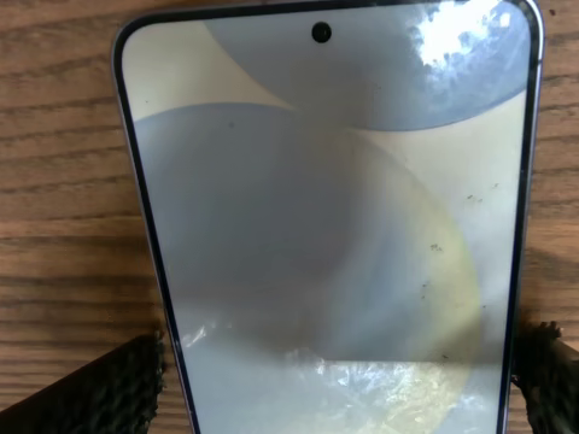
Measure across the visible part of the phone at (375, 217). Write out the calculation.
Actual size ~ 7.8 cm
Edge pixels: (145, 217), (525, 217)
Size in pixels = 525 - 145 = 380 px
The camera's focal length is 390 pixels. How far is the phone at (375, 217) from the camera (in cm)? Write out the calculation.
Depth = focal length * actual size / size in pixels = 390 * 7.8 / 380 = 8.0 cm
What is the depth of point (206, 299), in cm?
8.7
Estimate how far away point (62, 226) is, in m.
0.09
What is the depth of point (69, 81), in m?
0.08
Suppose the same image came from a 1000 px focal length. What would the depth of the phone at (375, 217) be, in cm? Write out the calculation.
Depth = focal length * actual size / size in pixels = 1000 * 7.8 / 380 = 20.5 cm
